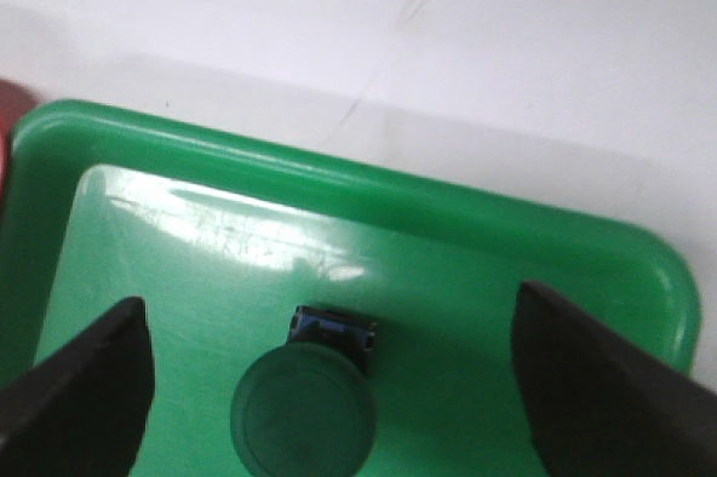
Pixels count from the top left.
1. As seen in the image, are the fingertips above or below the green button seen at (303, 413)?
Above
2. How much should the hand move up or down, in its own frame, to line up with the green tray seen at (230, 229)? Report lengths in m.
Down: 0.032 meters
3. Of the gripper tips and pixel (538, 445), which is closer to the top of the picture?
The gripper tips
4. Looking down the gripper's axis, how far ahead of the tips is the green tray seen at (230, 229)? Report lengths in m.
0.114 meters
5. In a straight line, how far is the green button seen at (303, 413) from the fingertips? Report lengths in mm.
46 millimeters
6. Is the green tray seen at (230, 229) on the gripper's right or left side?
Left
